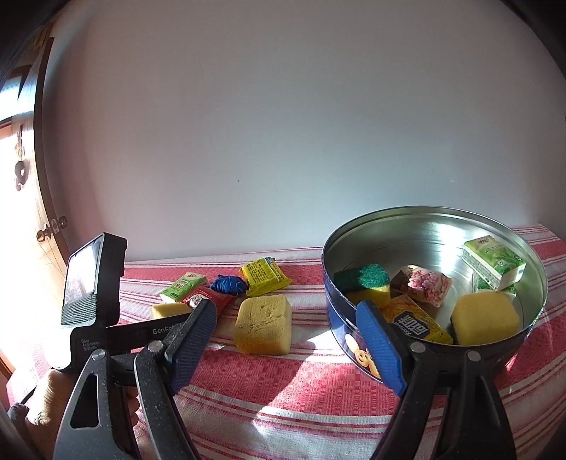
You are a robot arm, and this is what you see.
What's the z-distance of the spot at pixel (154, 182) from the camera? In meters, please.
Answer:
Maybe 0.441 m.
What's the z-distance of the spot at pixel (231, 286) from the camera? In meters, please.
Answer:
Maybe 0.319 m.
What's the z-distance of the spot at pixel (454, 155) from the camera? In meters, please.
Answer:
Maybe 0.277 m.
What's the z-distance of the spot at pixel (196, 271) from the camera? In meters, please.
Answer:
Maybe 0.431 m.
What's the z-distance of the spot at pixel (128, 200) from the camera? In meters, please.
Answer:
Maybe 0.478 m.
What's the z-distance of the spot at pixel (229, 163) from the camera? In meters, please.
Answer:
Maybe 0.394 m.
